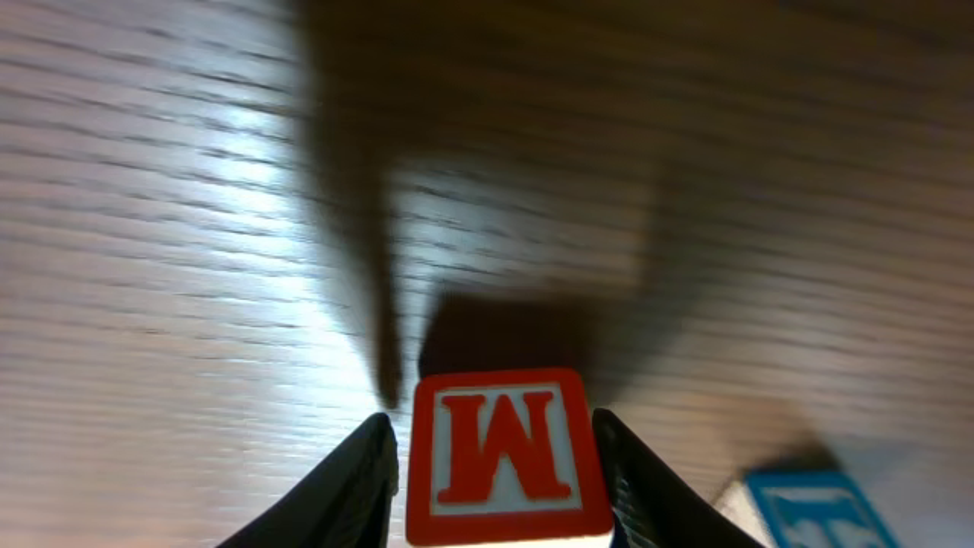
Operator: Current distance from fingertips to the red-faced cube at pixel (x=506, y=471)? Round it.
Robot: approximately 2 centimetres
